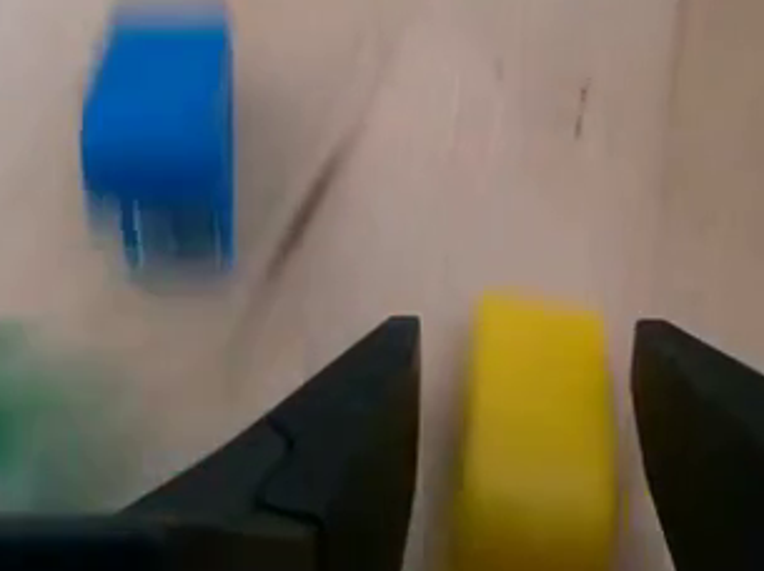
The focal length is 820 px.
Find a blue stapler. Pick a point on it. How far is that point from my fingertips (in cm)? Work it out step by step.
Where the fingertips would meet: at (537, 360), depth ≈ 10.9 cm
Blue stapler: at (159, 133), depth ≈ 10.9 cm
Ahead = object depth - fingertip depth = 10.9 - 10.9 = 0.0 cm
Right of the fingertips ≈ -5.1 cm
Down from the fingertips ≈ -3.0 cm
Distance = sqrt(ahead^2 + right^2 + down^2) = sqrt(0.0^2 + (-5.1)^2 + (-3.0)^2) = 5.9 cm
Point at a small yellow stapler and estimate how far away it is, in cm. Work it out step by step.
Location: (534, 444)
Opposite edges: (457, 445), (618, 465)
Apparent size = sqrt((618 - 457)^2 + (465 - 445)^2) = 162 px
Physical size ≈ 1.9 cm
Depth = focal length * physical size / apparent size = 820 * 1.9 / 162 = 9.6 cm
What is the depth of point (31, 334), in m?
0.115
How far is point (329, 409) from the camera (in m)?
0.077
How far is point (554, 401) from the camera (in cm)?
9.7
